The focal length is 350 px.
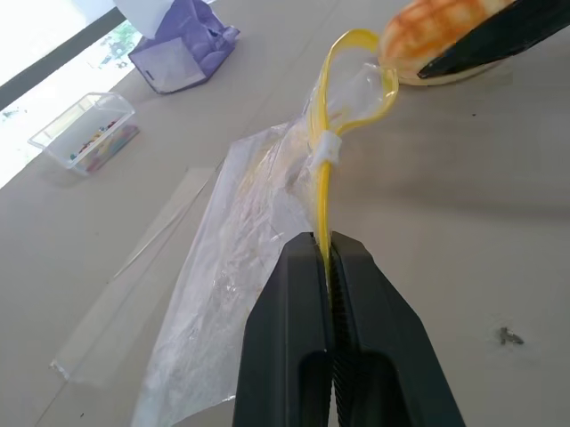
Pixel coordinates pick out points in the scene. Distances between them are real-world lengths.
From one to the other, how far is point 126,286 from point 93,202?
0.150 m

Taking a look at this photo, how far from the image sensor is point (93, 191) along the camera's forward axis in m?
0.358

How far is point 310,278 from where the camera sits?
0.072m

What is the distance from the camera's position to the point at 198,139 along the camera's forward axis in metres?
0.336

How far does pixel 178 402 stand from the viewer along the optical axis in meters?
0.158

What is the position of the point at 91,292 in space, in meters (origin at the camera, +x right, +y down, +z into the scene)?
(-0.136, 0.052, 0.246)

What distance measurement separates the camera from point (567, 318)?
4.66 inches

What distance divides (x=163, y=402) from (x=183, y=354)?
0.074 ft

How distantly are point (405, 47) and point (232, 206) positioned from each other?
0.161 meters

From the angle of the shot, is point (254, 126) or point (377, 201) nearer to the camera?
point (377, 201)

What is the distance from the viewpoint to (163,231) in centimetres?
25.8

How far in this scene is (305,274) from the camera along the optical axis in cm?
7.4

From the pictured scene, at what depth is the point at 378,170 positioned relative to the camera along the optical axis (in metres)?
0.205

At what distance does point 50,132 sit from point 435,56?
0.433 m

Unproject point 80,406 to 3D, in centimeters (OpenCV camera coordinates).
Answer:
(-10.6, 9.9, 18.2)

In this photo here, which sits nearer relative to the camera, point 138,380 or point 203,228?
point 138,380

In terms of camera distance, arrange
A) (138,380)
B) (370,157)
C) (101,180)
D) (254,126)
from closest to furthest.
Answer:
1. (138,380)
2. (370,157)
3. (254,126)
4. (101,180)

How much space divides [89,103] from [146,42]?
0.359 feet

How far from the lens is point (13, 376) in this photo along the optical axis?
22.0 cm

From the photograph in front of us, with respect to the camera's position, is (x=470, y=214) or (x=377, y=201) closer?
(x=470, y=214)

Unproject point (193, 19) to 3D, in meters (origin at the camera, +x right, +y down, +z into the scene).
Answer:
(-0.107, -0.235, 0.409)

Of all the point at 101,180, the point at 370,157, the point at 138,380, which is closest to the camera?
the point at 138,380

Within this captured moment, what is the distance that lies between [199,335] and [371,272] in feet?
0.432
